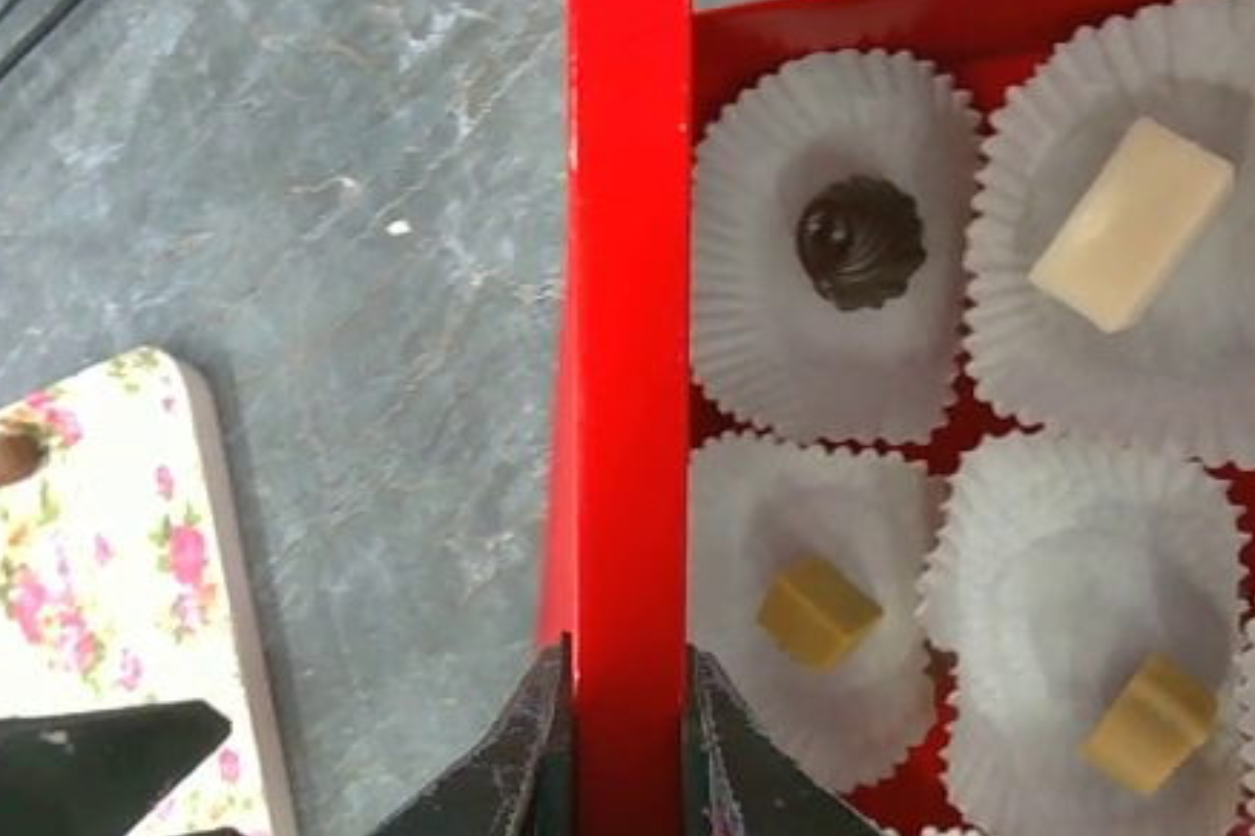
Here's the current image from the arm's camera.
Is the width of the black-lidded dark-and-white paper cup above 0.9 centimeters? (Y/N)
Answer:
no black-lidded dark-and-white paper cup visible
Ignore everything else; how wide is the cream bar? A rough figure will do.
Answer:
2 centimeters
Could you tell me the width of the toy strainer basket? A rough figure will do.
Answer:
not visible
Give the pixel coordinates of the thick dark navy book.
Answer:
can't see any thick dark navy book
